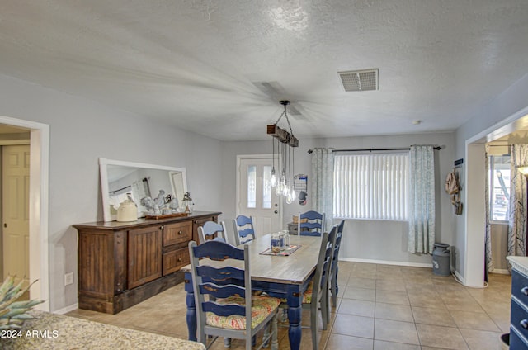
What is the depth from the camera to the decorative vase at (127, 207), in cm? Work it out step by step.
Opposite edges: (127, 193), (127, 222)
Actual span across the line of sight ~ 36.3 cm
Span in the image = 222 - 193 = 29 px
Focal length ~ 320 px
Depth = focal length * actual span / span in the image = 320 * 36.3 / 29 = 400.6 cm
